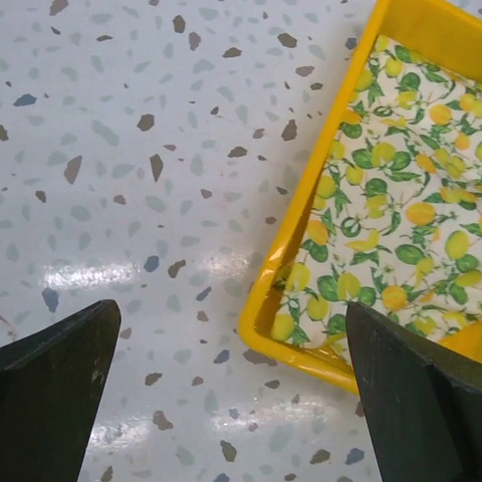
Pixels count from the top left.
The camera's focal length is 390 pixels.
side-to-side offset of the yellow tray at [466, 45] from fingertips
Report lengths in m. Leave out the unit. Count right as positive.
0.223

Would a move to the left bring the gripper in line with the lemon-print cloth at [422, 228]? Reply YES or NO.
NO

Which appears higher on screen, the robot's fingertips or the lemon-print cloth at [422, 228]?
the lemon-print cloth at [422, 228]

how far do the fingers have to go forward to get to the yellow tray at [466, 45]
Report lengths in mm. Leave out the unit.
322

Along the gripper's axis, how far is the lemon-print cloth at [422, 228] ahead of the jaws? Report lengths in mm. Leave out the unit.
153

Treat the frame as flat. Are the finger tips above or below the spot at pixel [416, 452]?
above

